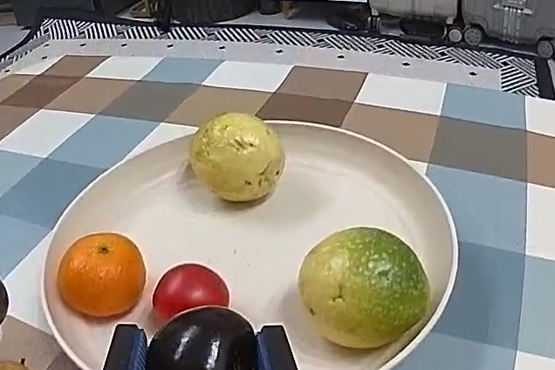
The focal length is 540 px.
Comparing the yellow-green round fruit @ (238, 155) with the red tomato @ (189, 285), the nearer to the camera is the red tomato.
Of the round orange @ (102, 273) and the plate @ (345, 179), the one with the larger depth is the plate.
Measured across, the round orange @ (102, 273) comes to 1.7 in.
